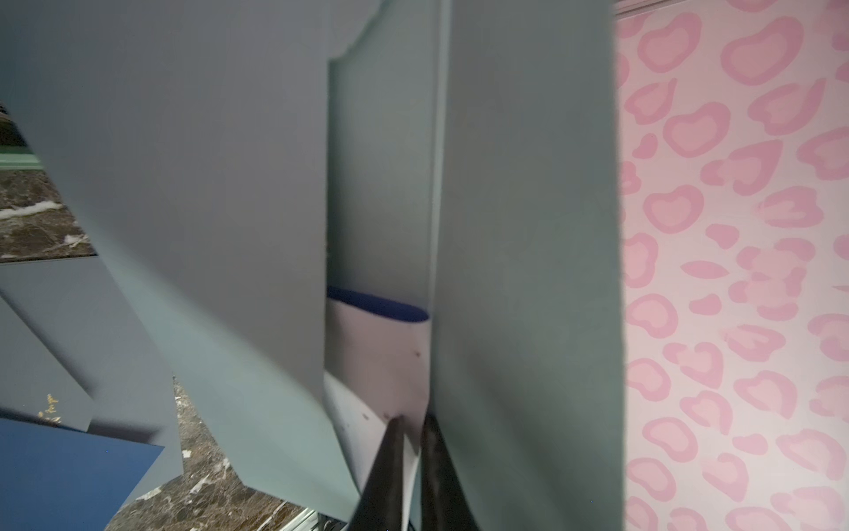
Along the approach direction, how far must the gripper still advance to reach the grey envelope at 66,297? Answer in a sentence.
Measured along the approach axis, the fingertips are short of the grey envelope at 66,297 by 131 millimetres.
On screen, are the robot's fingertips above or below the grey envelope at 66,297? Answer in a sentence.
The robot's fingertips appear below the grey envelope at 66,297 in the picture.
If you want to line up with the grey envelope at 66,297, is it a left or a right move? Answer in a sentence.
To bring the tool in line with the grey envelope at 66,297, nudge it left.
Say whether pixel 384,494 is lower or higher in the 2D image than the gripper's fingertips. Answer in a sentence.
In the 2D image, pixel 384,494 appears lower than the gripper's fingertips.
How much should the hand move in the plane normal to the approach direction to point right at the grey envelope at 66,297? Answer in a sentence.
The sideways and vertical offset from the gripper's axis to the grey envelope at 66,297 is 269 millimetres left and 36 millimetres down.
